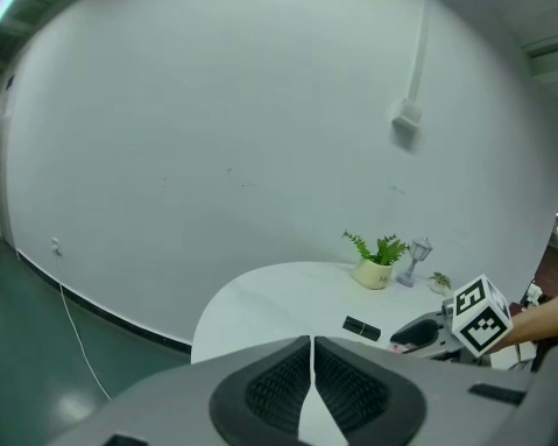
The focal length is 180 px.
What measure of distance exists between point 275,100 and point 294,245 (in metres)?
0.515

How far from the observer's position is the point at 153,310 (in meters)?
0.788

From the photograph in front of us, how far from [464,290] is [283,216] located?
0.546m

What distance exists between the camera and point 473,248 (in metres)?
0.548

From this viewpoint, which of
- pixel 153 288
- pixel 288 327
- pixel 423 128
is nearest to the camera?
pixel 288 327

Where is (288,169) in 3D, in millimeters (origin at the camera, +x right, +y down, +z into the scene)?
(29, -183, 601)

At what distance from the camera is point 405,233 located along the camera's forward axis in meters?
0.583

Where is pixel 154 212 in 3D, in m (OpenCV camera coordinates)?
(-0.515, -0.055, 0.683)

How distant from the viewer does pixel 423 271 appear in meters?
0.591

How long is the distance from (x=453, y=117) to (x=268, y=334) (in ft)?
3.321

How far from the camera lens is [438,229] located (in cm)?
56.4

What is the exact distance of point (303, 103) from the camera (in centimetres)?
55.9

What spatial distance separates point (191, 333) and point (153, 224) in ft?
1.890

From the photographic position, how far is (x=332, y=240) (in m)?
0.620

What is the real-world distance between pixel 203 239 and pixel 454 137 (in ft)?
3.672

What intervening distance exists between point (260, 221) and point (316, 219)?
200mm

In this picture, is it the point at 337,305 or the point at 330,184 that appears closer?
the point at 337,305

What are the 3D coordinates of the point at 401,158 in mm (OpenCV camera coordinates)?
(439, -256, 548)

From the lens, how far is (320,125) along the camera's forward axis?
56.6 centimetres

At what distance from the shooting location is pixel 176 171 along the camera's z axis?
0.644 meters

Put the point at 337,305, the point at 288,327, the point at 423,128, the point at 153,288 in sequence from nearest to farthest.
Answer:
1. the point at 288,327
2. the point at 337,305
3. the point at 423,128
4. the point at 153,288

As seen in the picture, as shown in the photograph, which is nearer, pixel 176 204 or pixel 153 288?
pixel 176 204

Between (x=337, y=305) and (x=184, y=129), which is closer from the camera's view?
(x=337, y=305)
